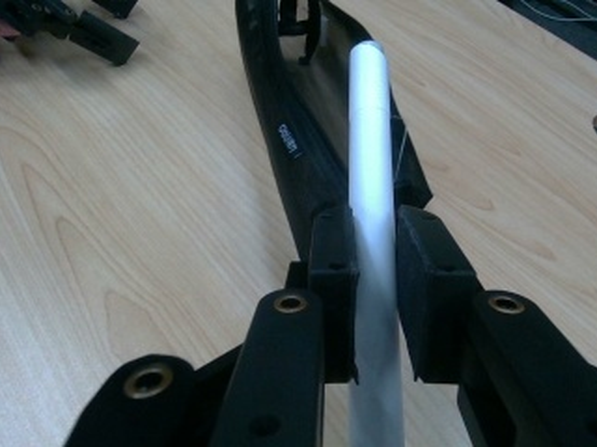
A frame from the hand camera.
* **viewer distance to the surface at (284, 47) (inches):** 13.6
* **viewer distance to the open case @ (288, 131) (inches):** 7.9
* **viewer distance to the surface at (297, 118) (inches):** 7.9
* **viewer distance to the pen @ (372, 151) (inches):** 4.8
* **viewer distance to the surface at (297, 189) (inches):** 7.8
